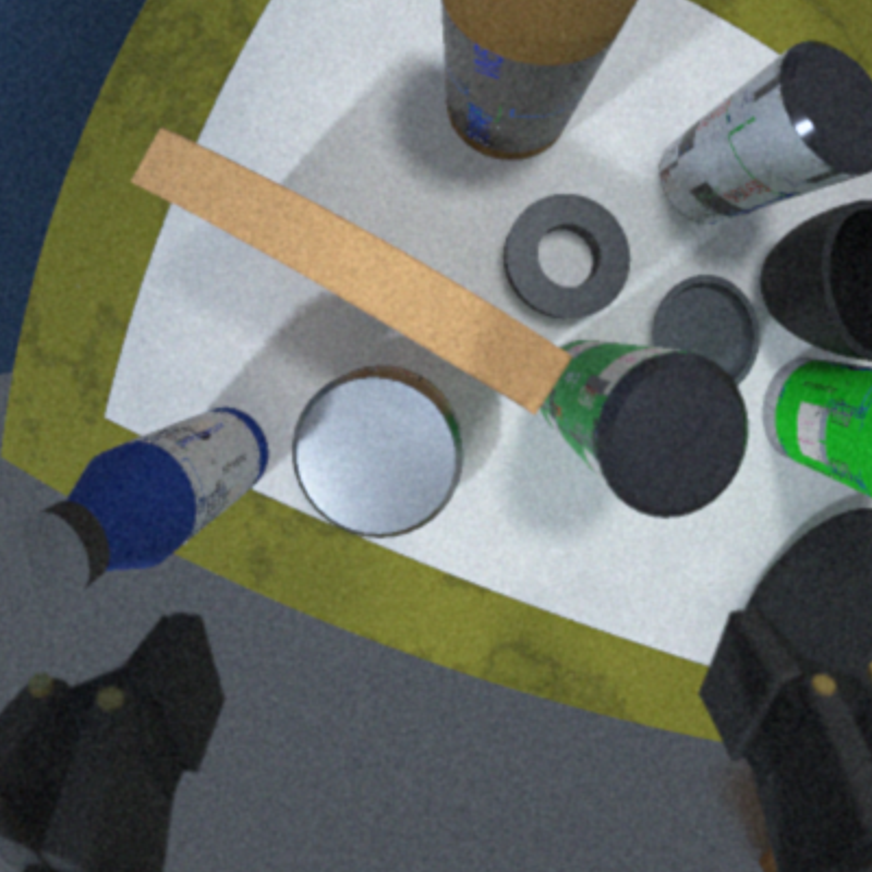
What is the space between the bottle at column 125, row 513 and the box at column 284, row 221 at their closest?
About 0.089 metres.
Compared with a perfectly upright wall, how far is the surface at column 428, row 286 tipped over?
About 90°.
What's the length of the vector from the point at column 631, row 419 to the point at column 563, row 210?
About 0.143 metres.
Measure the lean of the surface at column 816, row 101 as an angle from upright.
About 90°.
